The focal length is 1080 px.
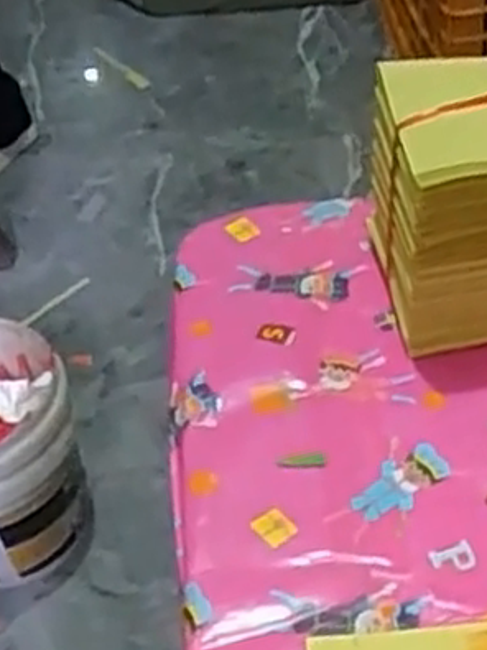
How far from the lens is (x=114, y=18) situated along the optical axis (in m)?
2.52

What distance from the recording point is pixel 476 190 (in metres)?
0.56

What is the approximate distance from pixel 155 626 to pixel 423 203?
0.95m

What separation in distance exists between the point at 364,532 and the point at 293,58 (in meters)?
1.77

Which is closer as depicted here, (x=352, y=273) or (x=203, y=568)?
(x=203, y=568)

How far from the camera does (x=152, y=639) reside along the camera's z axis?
1378 millimetres

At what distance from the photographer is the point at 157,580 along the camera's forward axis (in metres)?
1.41

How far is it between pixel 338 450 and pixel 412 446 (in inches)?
1.62

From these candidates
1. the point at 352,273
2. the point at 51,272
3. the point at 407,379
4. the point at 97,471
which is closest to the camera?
the point at 407,379

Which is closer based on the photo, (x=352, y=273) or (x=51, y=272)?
(x=352, y=273)

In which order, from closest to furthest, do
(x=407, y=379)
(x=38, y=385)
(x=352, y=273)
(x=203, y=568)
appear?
(x=203, y=568) < (x=407, y=379) < (x=352, y=273) < (x=38, y=385)

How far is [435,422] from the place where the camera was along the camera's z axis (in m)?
0.60

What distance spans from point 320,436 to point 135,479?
3.207 feet

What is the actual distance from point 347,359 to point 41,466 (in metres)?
0.80

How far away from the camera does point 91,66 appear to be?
243.5cm

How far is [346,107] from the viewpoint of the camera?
208.4 centimetres

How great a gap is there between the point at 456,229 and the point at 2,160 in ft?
5.43

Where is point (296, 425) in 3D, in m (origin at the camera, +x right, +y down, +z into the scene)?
(0.031, 0.057, 0.614)

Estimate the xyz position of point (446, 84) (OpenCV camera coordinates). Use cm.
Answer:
(11.9, -14.1, 63.0)

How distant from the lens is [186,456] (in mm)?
607

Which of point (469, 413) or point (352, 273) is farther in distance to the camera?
point (352, 273)

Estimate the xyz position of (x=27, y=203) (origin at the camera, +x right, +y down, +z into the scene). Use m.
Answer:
(-0.409, -0.231, 2.121)

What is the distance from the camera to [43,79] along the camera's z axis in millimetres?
2404
